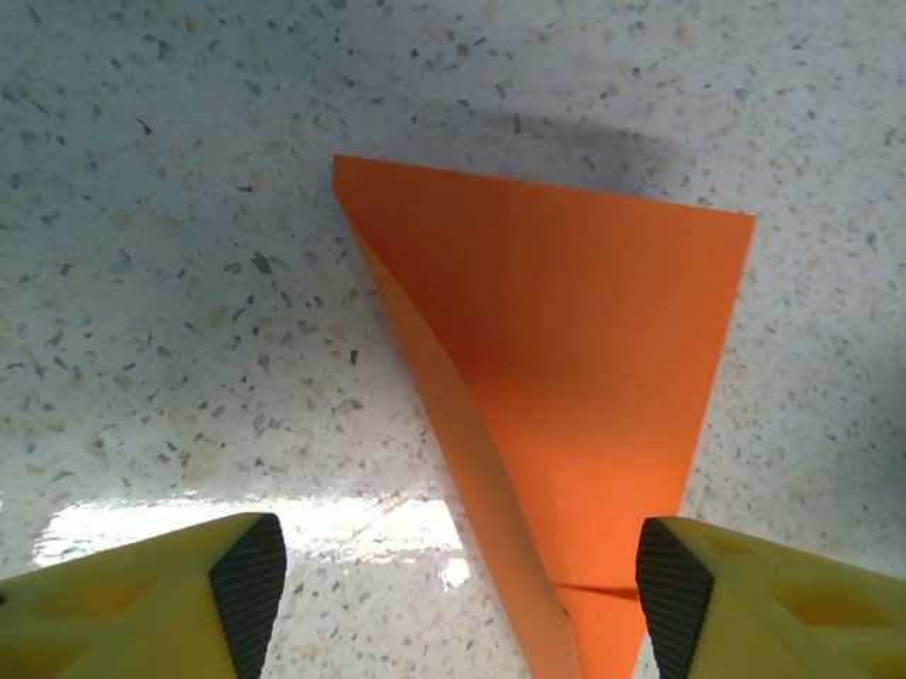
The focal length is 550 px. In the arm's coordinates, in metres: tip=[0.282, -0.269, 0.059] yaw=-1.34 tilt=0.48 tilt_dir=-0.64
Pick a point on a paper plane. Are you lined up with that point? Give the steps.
Paper plane: pixel (566, 355)
Spot straight below the gripper: (390, 445)
Error right in the picture ≈ 0.037 m
Error up in the picture ≈ 0.024 m
Picture right, in the arm's axes = (cos(yaw), sin(yaw)) = (cos(-1.34), sin(-1.34)) = (0.229, -0.973)
Picture up, in the arm's axes = (-sin(yaw), cos(yaw)) = (0.973, 0.229)
Move = error right × picture right + error up × picture up = 0.037 × (0.229, -0.973) + 0.024 × (0.973, 0.229) = (0.032, -0.031) m
Goal = tip + move = (0.282, -0.269) + (0.032, -0.031) = (0.314, -0.300) m
Distance to move = √(0.032² + (-0.031)²) = 0.045 m
Lined up (within 0.02 m)? 0.045 ≥ 0.02, so no
